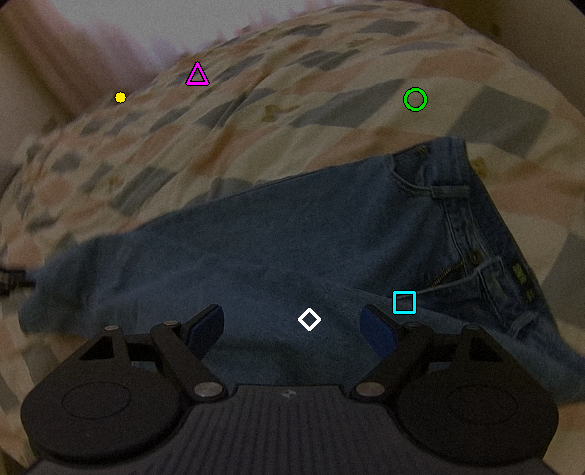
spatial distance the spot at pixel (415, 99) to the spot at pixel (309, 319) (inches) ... 14
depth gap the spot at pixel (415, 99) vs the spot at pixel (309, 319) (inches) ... 4
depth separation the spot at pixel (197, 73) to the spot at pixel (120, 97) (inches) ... 24
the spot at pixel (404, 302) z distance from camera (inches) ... 9
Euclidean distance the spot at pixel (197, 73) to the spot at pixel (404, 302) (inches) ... 36
